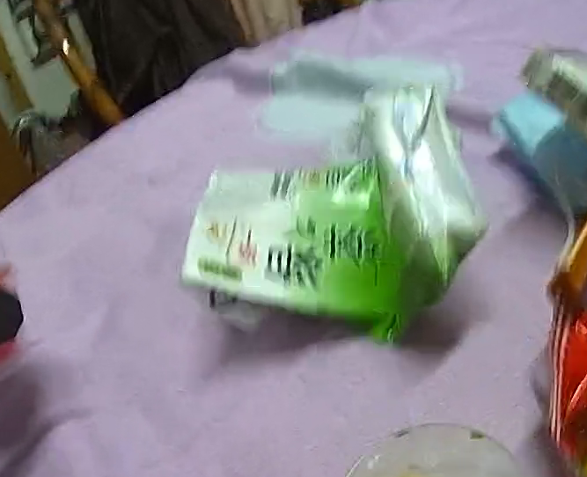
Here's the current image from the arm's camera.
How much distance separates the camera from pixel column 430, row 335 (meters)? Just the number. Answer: 0.174
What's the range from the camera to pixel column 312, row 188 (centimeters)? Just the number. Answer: 19.8
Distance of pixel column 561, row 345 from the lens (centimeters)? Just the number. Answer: 12.3
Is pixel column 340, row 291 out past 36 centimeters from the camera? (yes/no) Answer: no
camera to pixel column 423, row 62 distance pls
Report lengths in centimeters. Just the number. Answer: 39.0
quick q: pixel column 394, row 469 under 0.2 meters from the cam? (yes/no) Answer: yes
